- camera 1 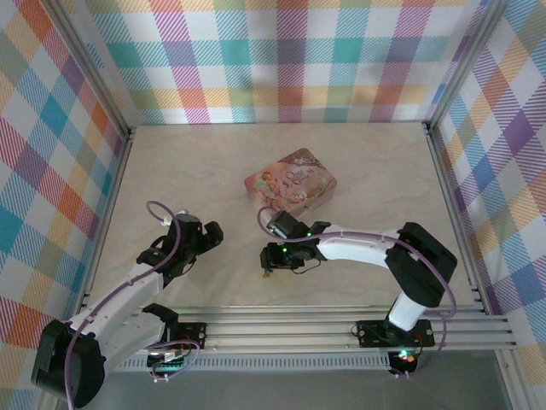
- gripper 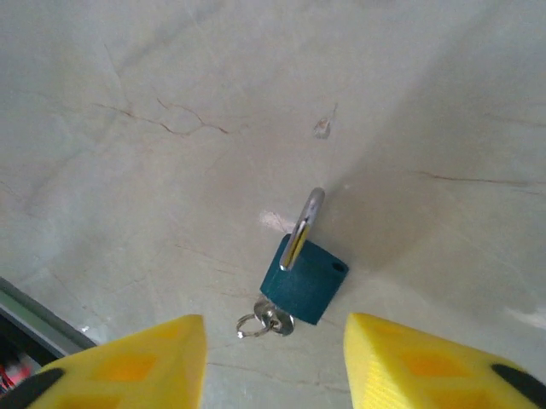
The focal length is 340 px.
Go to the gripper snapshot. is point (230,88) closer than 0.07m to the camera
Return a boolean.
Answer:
False
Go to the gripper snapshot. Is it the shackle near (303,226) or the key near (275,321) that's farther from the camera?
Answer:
Probably the key.
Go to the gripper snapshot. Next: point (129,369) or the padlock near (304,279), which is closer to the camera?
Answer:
That would be point (129,369).
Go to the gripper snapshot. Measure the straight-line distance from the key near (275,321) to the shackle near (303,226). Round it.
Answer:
Straight line: 0.05m.
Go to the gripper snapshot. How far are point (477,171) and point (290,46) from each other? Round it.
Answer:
I'd say 0.07m.
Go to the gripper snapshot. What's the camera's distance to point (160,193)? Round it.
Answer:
0.15m from the camera.
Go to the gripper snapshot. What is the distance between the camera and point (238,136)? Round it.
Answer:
That's 0.12m.
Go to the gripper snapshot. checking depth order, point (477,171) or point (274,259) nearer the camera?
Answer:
Point (477,171) is nearer the lens.
